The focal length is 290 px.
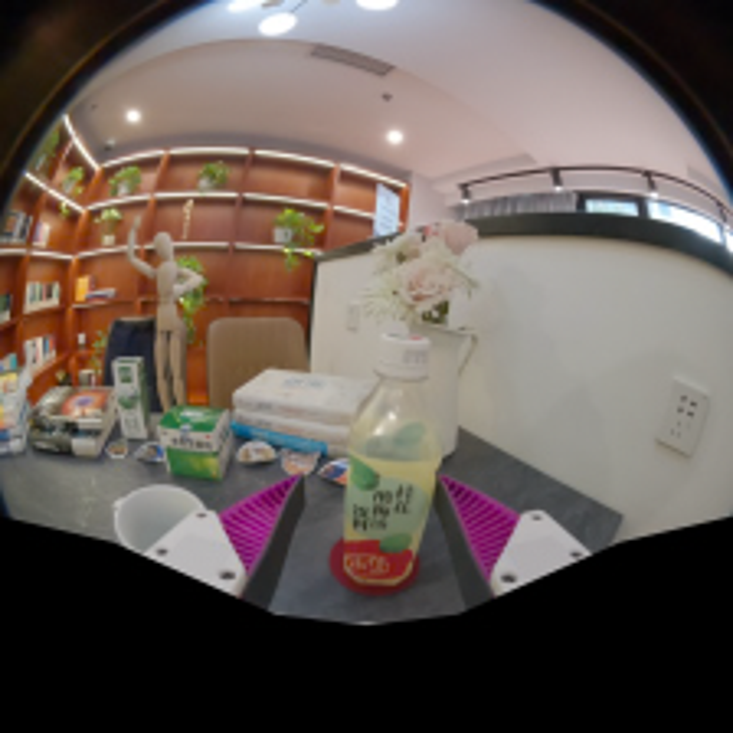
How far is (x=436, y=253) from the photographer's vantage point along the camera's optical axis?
1.253 feet

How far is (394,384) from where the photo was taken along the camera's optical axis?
0.507 ft

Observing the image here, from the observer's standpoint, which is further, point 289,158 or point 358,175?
point 358,175

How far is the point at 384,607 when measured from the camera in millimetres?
176

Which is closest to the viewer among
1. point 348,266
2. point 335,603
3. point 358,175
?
point 335,603

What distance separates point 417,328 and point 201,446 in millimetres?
330

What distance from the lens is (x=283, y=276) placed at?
230.3 cm

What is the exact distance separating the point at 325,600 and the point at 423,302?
33.5 centimetres

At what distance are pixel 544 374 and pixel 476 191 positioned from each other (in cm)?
266.4

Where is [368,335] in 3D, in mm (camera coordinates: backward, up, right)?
(-900, 93, -1)

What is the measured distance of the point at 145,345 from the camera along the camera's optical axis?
808 mm

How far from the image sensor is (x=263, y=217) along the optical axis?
2.088m

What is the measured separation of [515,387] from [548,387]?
0.066 metres

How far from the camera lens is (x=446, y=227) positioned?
0.418m

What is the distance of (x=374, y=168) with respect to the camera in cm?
228.0

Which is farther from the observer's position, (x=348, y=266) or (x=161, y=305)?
(x=348, y=266)

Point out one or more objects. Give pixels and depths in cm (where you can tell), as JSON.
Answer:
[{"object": "dark grey table", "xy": [541, 476], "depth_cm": 37.4}, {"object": "white lidded box", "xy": [302, 404], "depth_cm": 41.1}, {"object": "small bottle", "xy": [391, 485], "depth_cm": 14.8}, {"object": "green-lidded container", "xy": [197, 440], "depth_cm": 29.4}, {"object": "socket", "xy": [682, 417]}]

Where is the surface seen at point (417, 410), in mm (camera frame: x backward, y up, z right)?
(-153, -25, 27)
